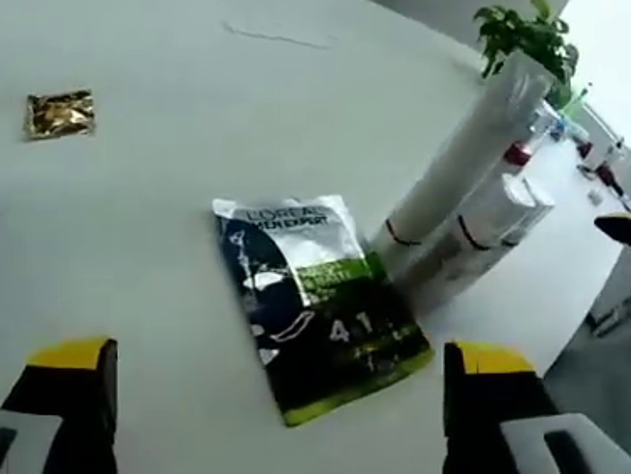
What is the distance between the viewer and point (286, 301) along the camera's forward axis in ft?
0.738

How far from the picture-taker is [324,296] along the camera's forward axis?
238mm

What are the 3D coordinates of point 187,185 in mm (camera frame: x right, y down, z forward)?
(-96, -37, 252)

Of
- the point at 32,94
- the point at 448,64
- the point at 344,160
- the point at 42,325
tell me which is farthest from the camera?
the point at 448,64

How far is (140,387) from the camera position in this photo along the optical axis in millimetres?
160

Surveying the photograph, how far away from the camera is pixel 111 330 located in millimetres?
170

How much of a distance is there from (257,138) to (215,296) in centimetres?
16.8

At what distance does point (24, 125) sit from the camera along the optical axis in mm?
209

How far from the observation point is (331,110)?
412mm

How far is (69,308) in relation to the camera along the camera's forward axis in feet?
0.537

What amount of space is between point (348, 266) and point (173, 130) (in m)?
0.186

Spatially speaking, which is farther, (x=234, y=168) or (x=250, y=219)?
(x=234, y=168)

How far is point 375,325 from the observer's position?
24.0 centimetres

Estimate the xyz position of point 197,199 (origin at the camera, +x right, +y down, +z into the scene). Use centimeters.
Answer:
(-8.7, -2.7, 25.0)

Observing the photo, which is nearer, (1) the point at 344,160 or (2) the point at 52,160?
(2) the point at 52,160

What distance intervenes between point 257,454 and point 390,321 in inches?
5.08

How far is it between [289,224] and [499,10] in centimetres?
108.4

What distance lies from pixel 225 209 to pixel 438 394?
0.207 meters

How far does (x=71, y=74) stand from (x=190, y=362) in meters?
0.298

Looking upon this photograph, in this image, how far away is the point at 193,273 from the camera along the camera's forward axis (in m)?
0.215

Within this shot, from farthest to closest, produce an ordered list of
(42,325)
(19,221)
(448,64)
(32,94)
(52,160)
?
(448,64), (32,94), (52,160), (19,221), (42,325)

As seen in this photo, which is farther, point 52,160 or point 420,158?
point 420,158

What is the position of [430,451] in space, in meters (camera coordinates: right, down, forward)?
(0.080, 0.147, 0.201)
